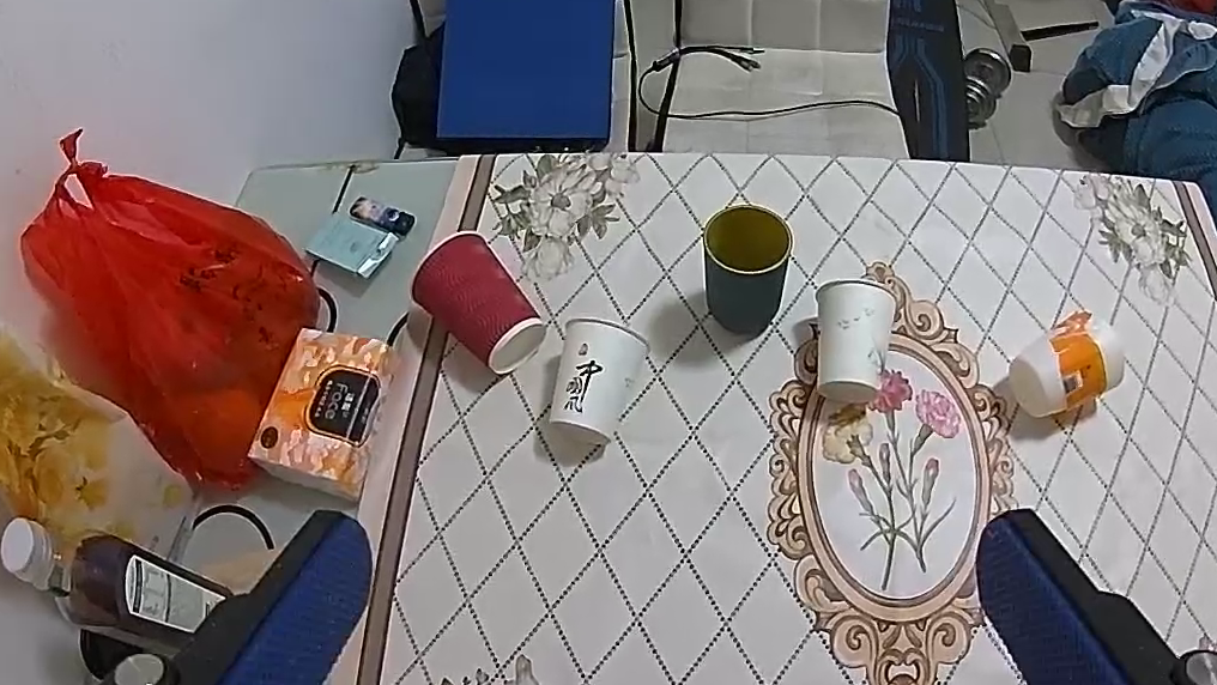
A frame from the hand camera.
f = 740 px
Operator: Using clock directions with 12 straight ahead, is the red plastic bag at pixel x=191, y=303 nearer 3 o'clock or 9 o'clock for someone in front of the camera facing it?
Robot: 3 o'clock
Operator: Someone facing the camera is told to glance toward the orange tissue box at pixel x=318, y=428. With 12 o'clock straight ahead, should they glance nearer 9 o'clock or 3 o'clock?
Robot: 3 o'clock
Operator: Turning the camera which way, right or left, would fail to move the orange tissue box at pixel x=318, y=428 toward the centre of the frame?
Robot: right
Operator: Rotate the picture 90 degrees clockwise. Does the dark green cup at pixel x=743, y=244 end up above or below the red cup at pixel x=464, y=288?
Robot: below
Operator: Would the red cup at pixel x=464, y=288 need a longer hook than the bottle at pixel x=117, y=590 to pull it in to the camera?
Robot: yes
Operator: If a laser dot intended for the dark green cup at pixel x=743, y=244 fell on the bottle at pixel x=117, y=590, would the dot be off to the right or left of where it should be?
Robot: left
